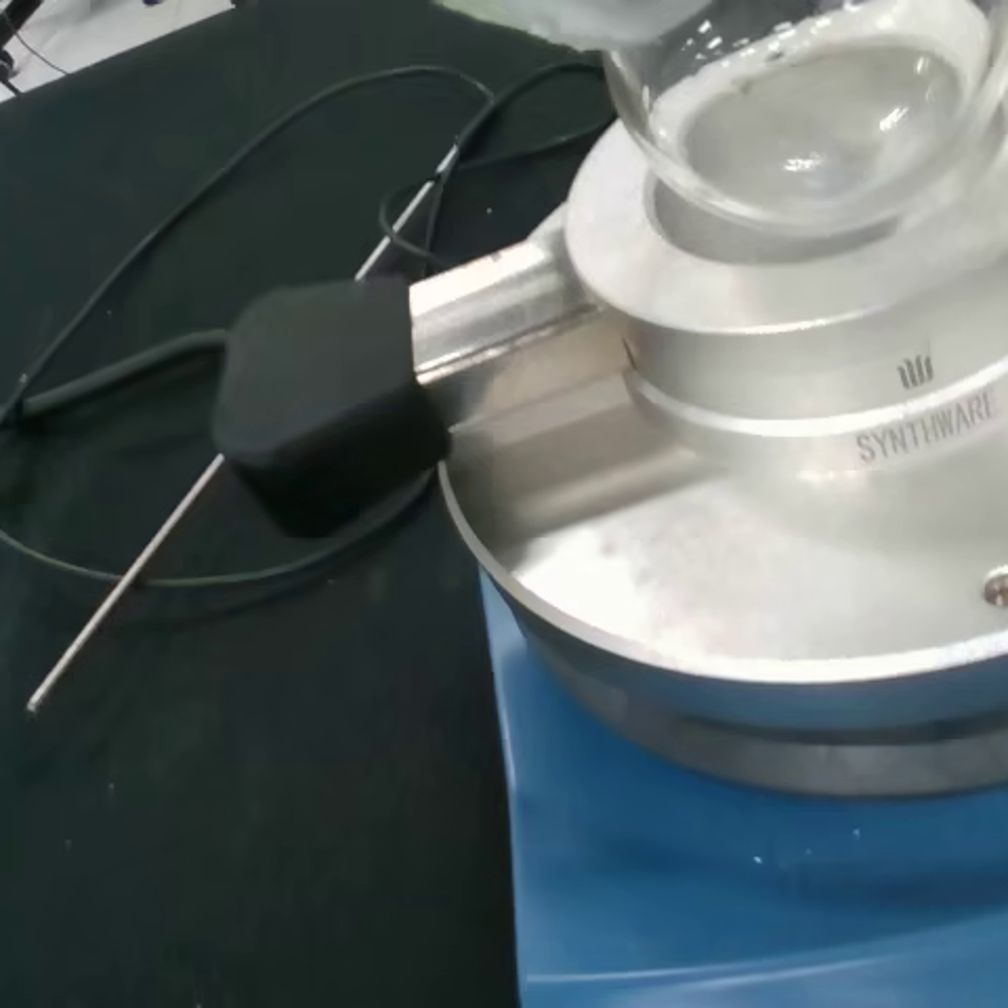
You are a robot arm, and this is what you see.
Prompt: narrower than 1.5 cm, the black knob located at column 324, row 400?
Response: no

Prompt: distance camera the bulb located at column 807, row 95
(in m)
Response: 0.178 m

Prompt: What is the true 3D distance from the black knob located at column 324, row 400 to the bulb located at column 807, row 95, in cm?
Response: 8.0 cm

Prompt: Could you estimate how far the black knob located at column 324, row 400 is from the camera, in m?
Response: 0.185 m

